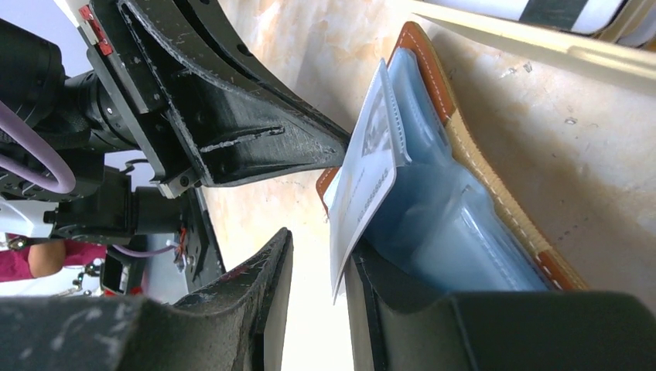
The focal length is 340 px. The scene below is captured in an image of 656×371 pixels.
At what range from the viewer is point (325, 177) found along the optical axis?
19.1 cm

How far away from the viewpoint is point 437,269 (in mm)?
100

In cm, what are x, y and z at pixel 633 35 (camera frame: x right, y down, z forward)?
(6.7, -3.3, 7.3)

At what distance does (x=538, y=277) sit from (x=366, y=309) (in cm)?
4.1

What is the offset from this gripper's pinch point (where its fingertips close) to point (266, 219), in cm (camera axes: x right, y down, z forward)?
(-4.5, 0.5, 11.5)

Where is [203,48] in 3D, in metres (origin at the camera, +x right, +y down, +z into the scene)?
(-0.059, -0.066, 0.158)

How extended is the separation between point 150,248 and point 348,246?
578 millimetres

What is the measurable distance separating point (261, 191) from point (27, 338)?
24.3 cm

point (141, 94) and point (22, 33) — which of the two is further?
point (22, 33)

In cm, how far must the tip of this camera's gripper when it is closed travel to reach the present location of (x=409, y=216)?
4.9

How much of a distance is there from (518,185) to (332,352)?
0.450 ft

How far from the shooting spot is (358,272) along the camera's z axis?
99 millimetres

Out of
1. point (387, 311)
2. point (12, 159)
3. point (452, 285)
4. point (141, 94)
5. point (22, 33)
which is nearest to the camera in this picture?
point (387, 311)

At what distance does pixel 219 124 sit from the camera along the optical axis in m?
0.178

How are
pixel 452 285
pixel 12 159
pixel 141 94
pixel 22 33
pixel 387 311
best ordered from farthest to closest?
pixel 12 159 > pixel 22 33 > pixel 141 94 > pixel 452 285 > pixel 387 311

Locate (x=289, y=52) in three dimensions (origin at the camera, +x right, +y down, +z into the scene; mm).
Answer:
(-27, -96, 237)

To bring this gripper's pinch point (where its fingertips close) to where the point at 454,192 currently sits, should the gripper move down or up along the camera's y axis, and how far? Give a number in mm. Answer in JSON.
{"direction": "up", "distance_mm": 19}

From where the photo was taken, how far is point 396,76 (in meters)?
0.120

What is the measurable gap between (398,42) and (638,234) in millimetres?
99

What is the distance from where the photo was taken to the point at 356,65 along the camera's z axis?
0.575ft

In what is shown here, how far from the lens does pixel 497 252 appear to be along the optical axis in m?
0.083

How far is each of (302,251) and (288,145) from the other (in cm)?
7.9

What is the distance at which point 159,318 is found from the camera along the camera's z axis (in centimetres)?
3.8

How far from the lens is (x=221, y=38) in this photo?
0.552 feet

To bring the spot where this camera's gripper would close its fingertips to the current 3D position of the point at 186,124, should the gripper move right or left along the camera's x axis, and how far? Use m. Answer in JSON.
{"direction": "left", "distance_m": 0.068}

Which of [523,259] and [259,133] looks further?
[259,133]

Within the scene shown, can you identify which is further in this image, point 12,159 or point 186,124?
point 12,159
